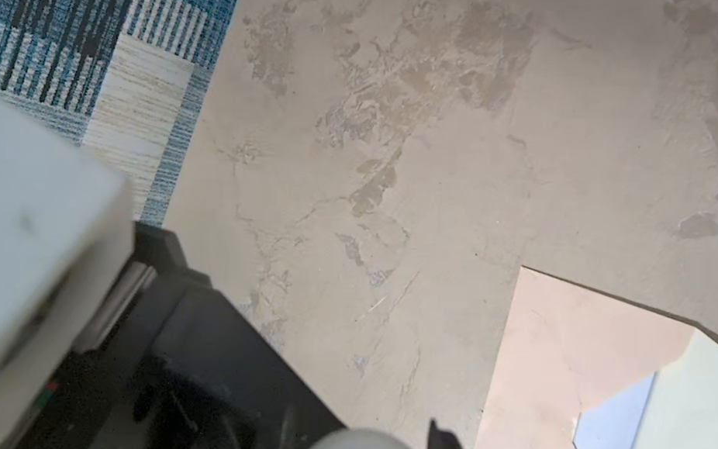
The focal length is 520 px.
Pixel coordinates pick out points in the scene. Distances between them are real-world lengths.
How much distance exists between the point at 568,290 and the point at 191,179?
488 mm

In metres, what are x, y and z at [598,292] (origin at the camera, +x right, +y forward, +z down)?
(0.157, 0.349, 0.040)

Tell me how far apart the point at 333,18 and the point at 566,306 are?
0.359m

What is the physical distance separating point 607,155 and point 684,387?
0.140 m

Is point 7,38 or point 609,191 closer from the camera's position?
point 609,191

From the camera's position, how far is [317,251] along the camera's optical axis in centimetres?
51.6

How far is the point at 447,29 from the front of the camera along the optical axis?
0.449 metres

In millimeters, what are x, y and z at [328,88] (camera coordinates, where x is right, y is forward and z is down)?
(-32, 535, -134)

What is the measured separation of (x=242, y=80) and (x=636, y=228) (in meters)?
0.469

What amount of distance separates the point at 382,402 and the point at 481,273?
133mm

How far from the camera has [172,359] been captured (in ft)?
0.375

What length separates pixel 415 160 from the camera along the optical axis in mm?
455

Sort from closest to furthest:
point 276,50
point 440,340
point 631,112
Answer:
point 631,112 < point 440,340 < point 276,50

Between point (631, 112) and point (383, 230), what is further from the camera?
point (383, 230)

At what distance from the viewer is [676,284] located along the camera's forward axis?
12.72 inches

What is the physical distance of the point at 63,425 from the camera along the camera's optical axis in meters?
0.104

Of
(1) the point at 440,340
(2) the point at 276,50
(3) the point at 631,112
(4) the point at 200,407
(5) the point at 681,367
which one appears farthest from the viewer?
(2) the point at 276,50

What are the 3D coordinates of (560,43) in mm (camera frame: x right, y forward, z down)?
(151, 383, -128)

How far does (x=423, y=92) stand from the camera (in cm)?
45.8

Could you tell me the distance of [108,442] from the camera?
0.358 feet

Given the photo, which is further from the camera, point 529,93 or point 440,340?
point 440,340

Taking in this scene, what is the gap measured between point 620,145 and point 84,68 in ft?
1.989

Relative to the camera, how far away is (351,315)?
0.480 m
